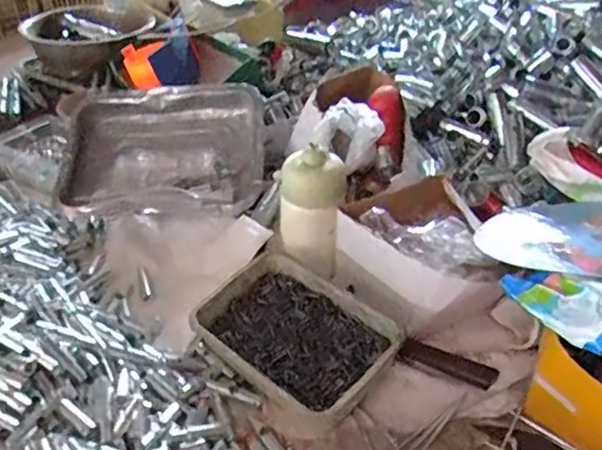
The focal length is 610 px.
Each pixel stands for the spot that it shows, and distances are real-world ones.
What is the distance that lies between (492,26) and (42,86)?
0.758 m

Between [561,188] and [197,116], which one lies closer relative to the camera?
[561,188]

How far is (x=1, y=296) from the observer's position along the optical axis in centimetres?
54.0

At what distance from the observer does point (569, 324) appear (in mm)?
450

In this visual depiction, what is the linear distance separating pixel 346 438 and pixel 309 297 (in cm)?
14.4

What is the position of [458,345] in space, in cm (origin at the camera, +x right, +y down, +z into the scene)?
(15.9, 12.2, 61.7)

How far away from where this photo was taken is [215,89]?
77.7 cm

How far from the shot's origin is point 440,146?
0.791 metres

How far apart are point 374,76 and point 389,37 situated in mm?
274

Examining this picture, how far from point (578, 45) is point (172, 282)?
0.604 m

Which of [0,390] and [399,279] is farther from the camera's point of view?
[399,279]

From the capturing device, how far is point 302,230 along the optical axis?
62.9 centimetres

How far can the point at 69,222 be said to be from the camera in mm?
738

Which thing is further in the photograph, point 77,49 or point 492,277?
point 77,49

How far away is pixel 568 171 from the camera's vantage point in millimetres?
662

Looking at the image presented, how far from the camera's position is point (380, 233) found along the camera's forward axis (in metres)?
0.611

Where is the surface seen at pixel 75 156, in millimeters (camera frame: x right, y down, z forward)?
(-285, -86, 771)

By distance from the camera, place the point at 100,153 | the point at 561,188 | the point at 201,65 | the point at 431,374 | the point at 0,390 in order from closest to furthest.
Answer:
the point at 0,390 < the point at 431,374 < the point at 561,188 < the point at 100,153 < the point at 201,65

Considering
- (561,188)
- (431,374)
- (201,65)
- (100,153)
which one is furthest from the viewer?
(201,65)

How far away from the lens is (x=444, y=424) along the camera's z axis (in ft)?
1.708

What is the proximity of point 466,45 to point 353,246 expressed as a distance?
410 millimetres

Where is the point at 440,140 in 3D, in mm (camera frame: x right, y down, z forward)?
(181, -110, 792)

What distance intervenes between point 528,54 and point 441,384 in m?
0.477
